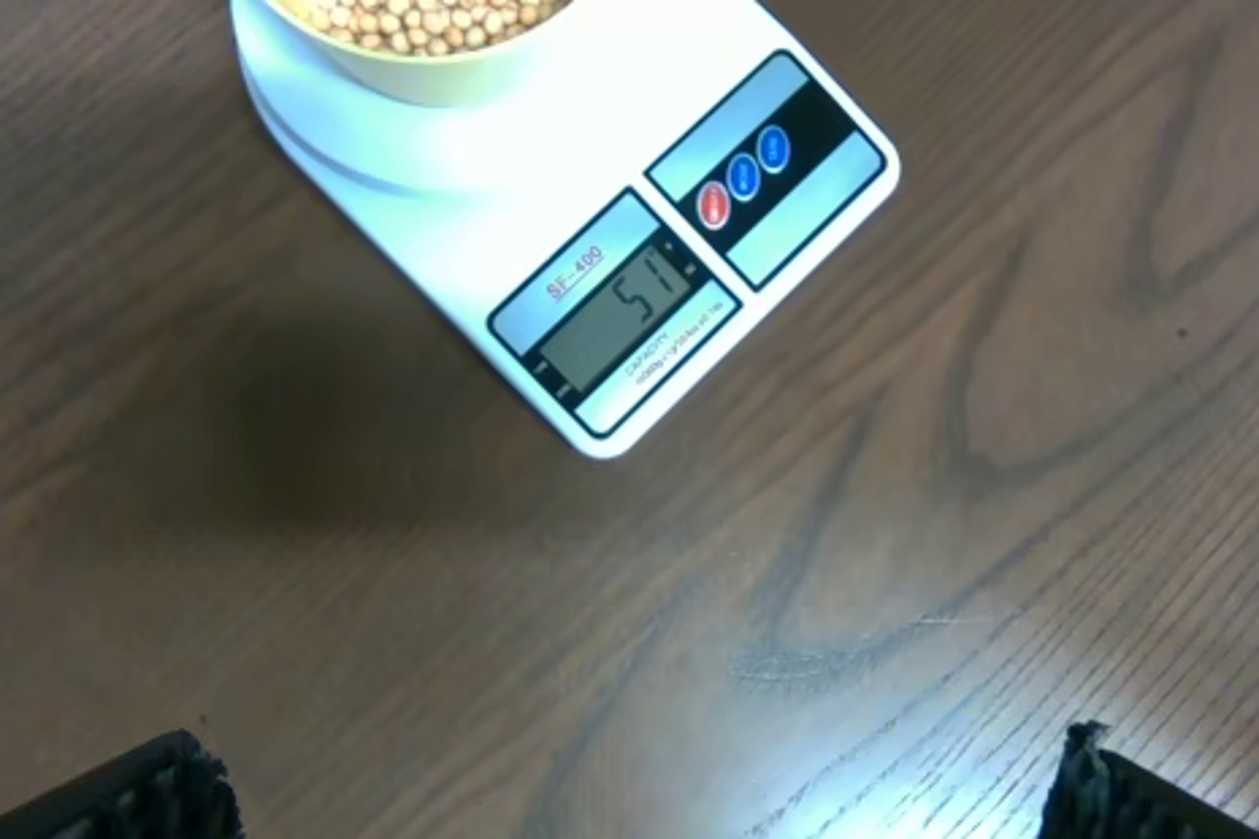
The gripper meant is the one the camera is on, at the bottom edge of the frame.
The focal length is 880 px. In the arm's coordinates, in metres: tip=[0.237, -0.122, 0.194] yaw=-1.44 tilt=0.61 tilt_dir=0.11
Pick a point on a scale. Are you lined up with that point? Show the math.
Scale: at (480, 209)
Going straight down, the gripper lands at: (630, 680)
Offset right in the image ≈ -0.050 m
Offset up in the image ≈ 0.153 m
Image right, in the arm's axes = (cos(yaw), sin(yaw)) = (cos(-1.44), sin(-1.44)) = (0.130, -0.991)
Image up, in the arm's axes = (-sin(yaw), cos(yaw)) = (0.991, 0.130)
Move = offset right * image right + offset up * image up = -0.050 * (0.130, -0.991) + 0.153 * (0.991, 0.130) = (0.145, 0.069) m
Goal = tip + move = (0.237, -0.122) + (0.145, 0.069) = (0.382, -0.053) m
Length of the move = sqrt(0.145^2 + 0.069^2) = 0.161 m
Lined up (within 0.02 m)? 0.161 >= 0.02, so no
